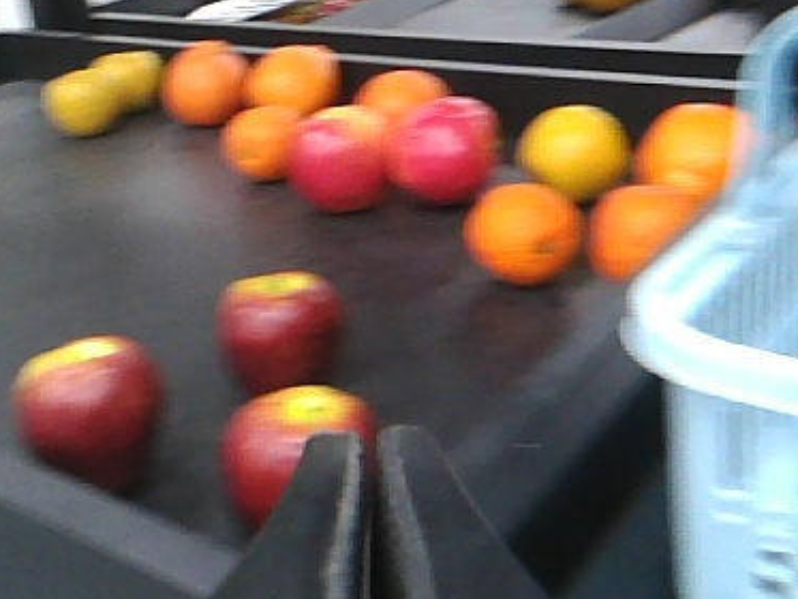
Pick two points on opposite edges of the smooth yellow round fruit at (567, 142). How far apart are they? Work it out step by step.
Actual size ~ 8.7 cm
Edges: (533, 122), (623, 175)
Size in pixels = sqrt((623 - 533)**2 + (175 - 122)**2) = 104 px
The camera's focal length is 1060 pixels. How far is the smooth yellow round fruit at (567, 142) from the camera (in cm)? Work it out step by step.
Depth = focal length * actual size / size in pixels = 1060 * 8.7 / 104 = 88.7 cm
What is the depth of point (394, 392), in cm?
65.5
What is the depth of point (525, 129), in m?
1.084
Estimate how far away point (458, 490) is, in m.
0.099
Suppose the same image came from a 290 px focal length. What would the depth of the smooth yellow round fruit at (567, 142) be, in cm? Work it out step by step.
Depth = focal length * actual size / size in pixels = 290 * 8.7 / 104 = 24.3 cm
